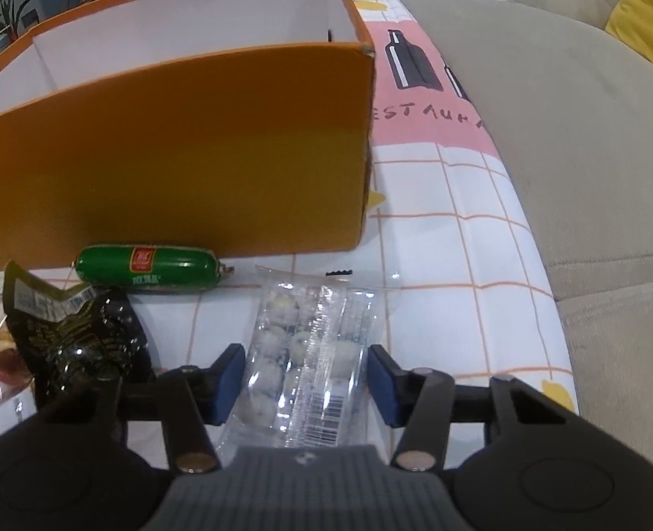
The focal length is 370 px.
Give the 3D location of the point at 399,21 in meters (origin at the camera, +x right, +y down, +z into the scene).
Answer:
(0.103, -0.328, 0.425)

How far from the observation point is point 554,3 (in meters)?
0.608

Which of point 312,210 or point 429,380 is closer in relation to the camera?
point 429,380

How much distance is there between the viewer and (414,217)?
21.8 cm

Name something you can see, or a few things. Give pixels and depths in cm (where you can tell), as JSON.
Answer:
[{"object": "slippery clear pack", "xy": [307, 353]}, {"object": "box", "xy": [152, 167], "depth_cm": 14.4}]

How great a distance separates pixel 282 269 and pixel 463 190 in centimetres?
12.9

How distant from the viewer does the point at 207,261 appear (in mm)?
178

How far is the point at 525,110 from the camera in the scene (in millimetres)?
309

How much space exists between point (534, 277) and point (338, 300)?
126mm

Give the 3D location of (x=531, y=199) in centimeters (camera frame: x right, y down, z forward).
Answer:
(15.2, -4.8, 24.6)

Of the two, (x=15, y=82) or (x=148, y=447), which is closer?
(x=148, y=447)

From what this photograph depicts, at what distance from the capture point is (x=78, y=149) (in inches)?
5.11

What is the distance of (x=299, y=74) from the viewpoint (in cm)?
11.8

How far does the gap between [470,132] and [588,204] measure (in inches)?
4.43

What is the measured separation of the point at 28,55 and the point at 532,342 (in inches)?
18.21

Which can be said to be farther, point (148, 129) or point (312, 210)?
point (312, 210)

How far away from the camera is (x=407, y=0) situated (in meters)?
0.520

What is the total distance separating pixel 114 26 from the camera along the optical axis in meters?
0.250
